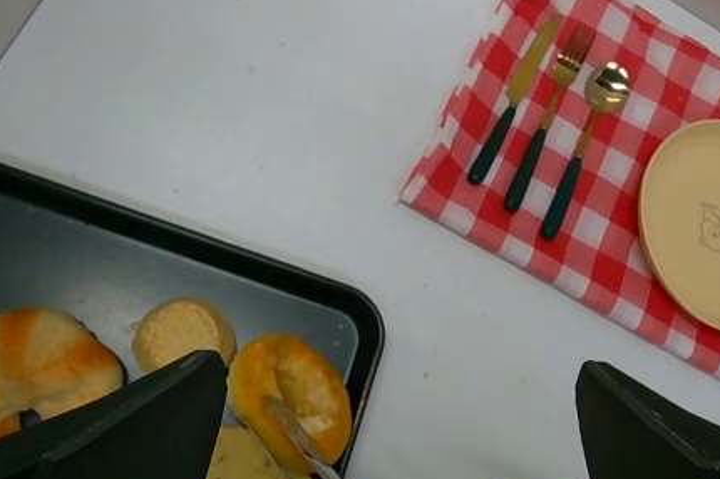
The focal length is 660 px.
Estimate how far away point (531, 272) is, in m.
0.545
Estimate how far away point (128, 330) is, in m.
0.459
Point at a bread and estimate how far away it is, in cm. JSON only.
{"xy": [34, 360], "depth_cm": 39.7}
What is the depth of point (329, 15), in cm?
54.3
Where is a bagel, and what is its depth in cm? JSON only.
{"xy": [280, 365], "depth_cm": 44.3}
